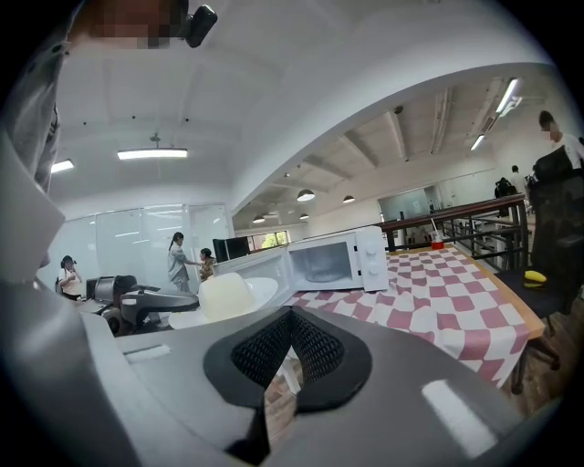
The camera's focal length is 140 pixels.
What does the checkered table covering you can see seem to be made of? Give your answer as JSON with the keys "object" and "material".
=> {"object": "checkered table covering", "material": "fabric"}
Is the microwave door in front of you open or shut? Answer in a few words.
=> It's open.
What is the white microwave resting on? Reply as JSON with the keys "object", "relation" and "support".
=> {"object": "white microwave", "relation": "on", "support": "table with a checkered cloth"}
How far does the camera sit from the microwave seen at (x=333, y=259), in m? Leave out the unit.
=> 0.6
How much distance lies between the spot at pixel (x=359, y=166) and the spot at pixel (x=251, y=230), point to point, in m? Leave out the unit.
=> 5.0
